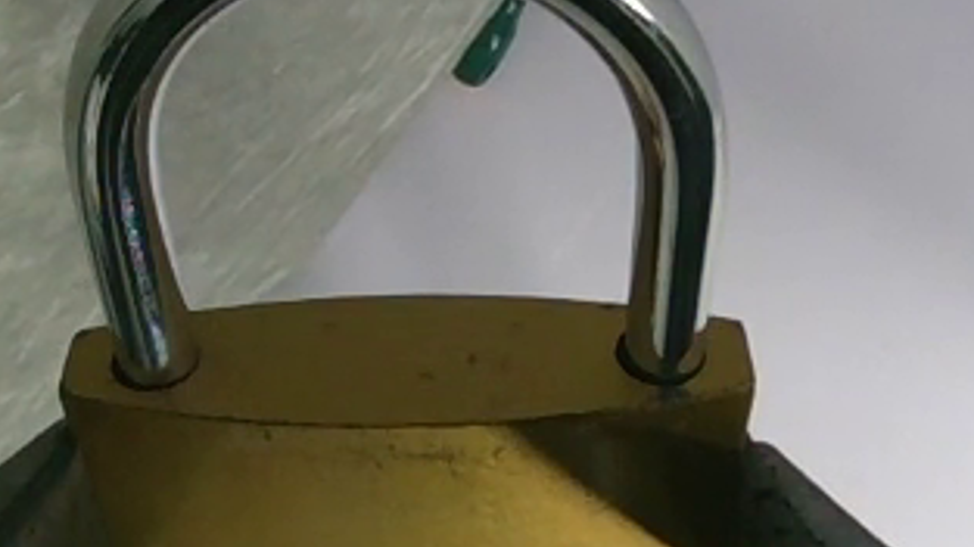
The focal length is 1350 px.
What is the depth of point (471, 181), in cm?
81.6
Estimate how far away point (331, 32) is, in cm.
52.4
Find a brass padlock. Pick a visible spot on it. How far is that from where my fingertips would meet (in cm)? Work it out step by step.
Where the fingertips would meet: pixel (436, 458), depth ≈ 14.9 cm
Brass padlock: pixel (415, 480), depth ≈ 12.6 cm
Forward = object depth - fingertip depth = 12.6 - 14.9 = -2.3 cm
Right of the fingertips ≈ -0.1 cm
Down from the fingertips ≈ -0.1 cm
Total distance = sqrt(forward^2 + right^2 + down^2) = sqrt((-2.3)^2 + (-0.1)^2 + (-0.1)^2) = 2.3 cm
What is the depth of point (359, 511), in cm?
12.9
